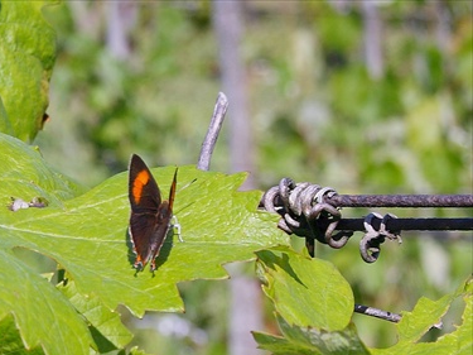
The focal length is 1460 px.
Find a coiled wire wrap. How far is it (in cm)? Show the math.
Location: (307, 212)
Endpoints: (270, 188), (347, 240)
Span in pixels = sqrt((347 - 270)^2 + (240 - 188)^2) = 93 px
Physical span ≈ 2.4 cm
Distance = focal length * physical span / span in pixels = 1460 * 2.4 / 93 = 37.7 cm
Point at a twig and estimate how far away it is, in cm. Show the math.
Location: (212, 132)
Endpoints: (202, 169), (223, 94)
Span in pixels = sqrt((223 - 202)^2 + (169 - 94)^2) = 78 px
Physical span ≈ 2.1 cm
Distance = focal length * physical span / span in pixels = 1460 * 2.1 / 78 = 39.3 cm
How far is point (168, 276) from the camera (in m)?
0.335
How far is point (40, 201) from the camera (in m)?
0.371
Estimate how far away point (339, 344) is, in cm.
31.7
